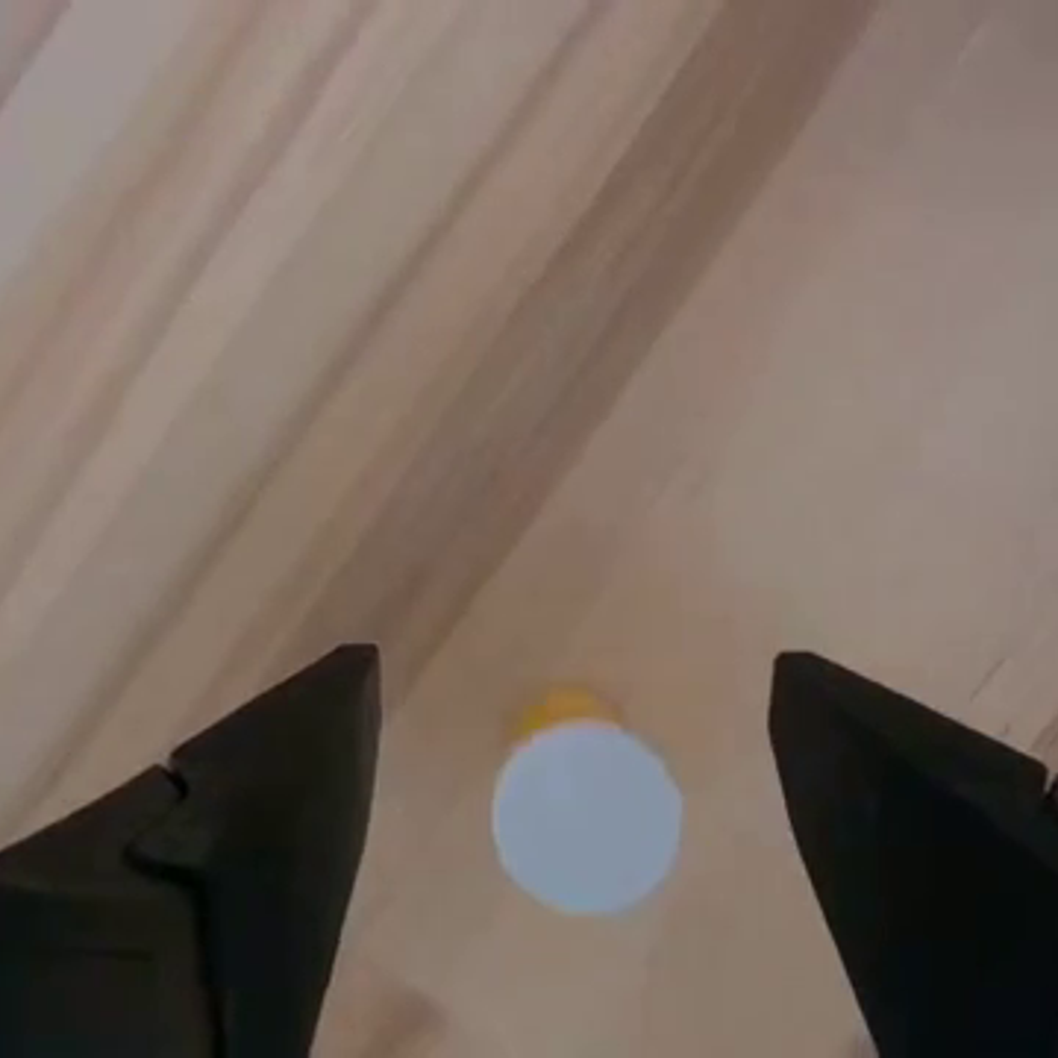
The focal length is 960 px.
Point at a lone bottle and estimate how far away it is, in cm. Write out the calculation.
Location: (586, 806)
Edges: (512, 745), (654, 886)
Size in the image = sqrt((654 - 512)^2 + (886 - 745)^2) = 200 px
Actual size: about 2.7 cm
Distance = focal length * actual size / size in the image = 960 * 2.7 / 200 = 13.0 cm
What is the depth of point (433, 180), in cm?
19.5
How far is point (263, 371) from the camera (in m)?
0.194
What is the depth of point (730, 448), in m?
0.193
